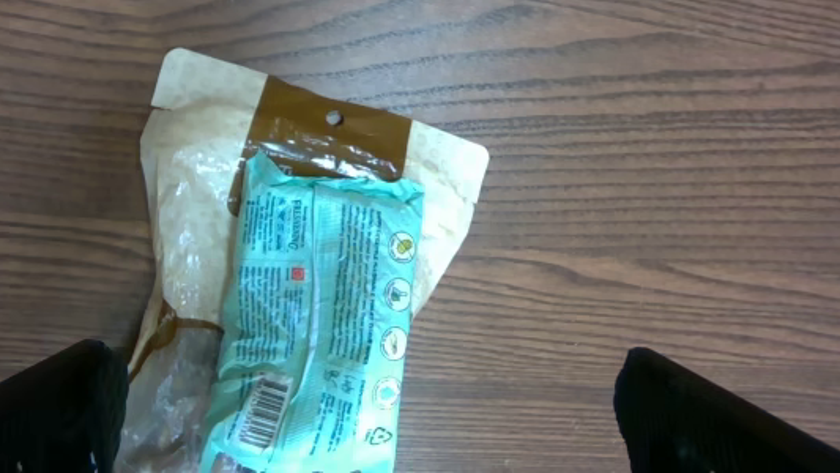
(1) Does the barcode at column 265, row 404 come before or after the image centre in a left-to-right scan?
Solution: Before
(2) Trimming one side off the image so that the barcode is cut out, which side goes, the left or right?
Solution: Left
